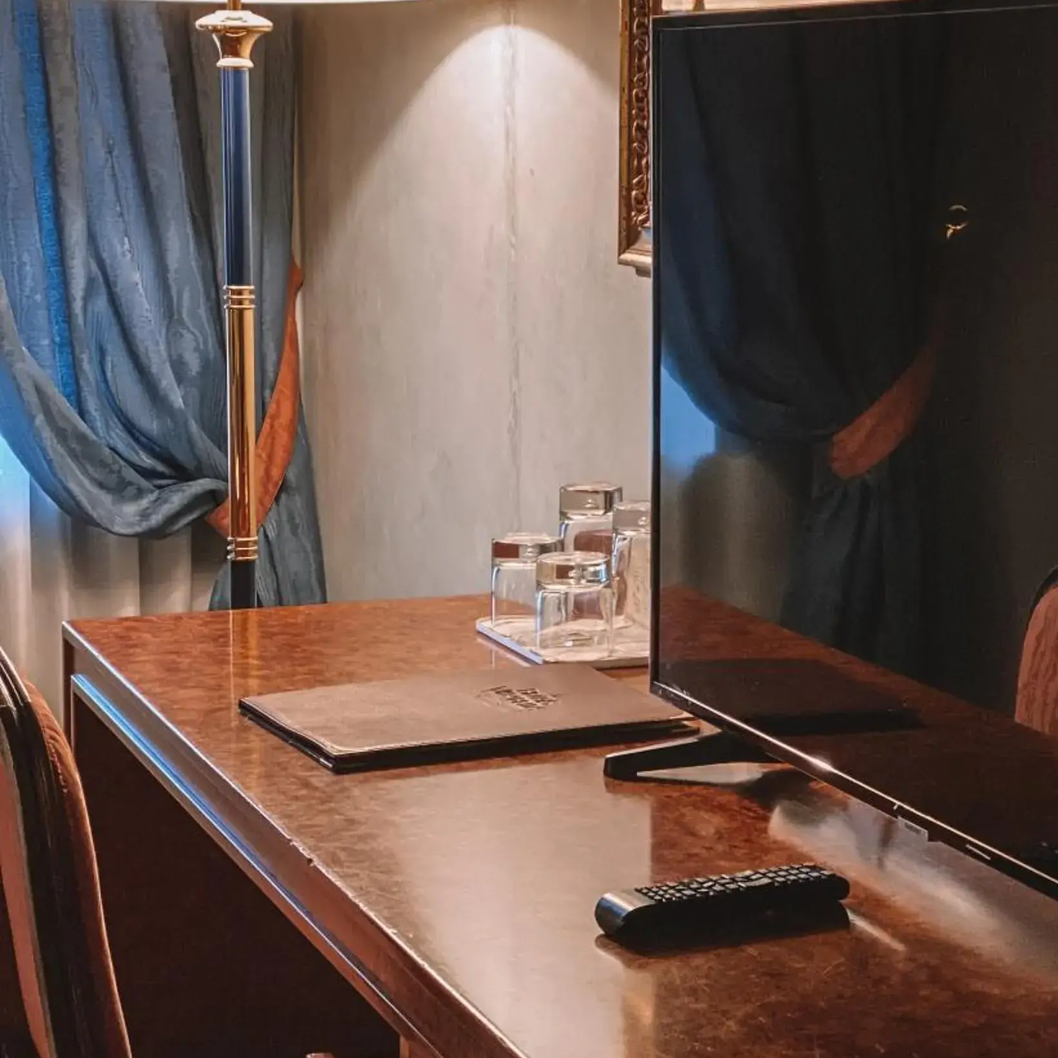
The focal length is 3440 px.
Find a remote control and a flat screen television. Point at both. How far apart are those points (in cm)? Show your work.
Remote control: pixel (718, 902), depth ≈ 190.2 cm
Flat screen television: pixel (1047, 442), depth ≈ 185.3 cm
Gap in the image plane ≈ 31.0 cm
Depth gap = 190.2 − 185.3 = 4.9 cm
Distance = √(gap in the image plane² + depth gap²) = √(31.0² + 4.9²) = 31.4 cm
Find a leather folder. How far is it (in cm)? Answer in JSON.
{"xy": [461, 717], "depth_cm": 233.3}
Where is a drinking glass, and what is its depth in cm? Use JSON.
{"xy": [631, 566], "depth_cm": 271.2}
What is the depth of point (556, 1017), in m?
1.784
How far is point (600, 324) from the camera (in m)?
3.071
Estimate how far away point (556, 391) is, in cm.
318.4
